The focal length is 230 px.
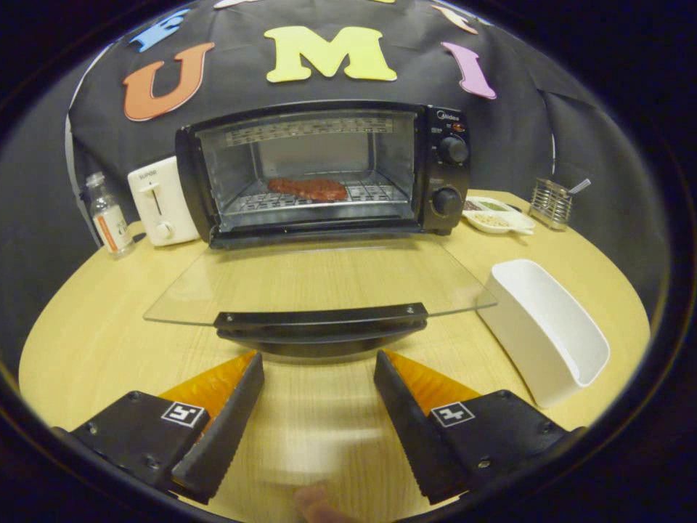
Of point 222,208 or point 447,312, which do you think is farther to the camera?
point 222,208

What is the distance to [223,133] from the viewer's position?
0.738 feet

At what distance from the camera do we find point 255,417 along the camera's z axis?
0.11 metres

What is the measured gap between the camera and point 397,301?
0.21 metres

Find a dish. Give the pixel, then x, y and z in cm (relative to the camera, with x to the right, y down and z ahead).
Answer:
[497, 216], at (28.0, -9.6, 36.1)

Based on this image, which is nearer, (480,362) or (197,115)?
(480,362)

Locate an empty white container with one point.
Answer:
(548, 330)

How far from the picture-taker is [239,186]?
1.082 feet

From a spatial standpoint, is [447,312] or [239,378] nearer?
[239,378]

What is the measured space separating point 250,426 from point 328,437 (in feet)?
0.17

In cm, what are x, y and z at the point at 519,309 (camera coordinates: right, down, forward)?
(13.4, 4.1, 14.0)

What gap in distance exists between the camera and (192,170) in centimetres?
21.1

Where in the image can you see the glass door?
(316, 280)

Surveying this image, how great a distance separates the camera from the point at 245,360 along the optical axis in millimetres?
124

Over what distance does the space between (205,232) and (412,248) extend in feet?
0.88

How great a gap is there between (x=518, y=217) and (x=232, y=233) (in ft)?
1.67

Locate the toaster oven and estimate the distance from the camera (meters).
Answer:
(322, 171), 0.443 meters

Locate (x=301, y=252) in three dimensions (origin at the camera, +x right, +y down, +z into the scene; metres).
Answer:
(-0.057, -0.013, 0.285)

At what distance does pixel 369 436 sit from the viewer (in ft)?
0.34

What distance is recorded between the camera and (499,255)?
0.27 m

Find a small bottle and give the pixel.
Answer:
(109,215)

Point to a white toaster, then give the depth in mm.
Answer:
(163,201), 268 mm
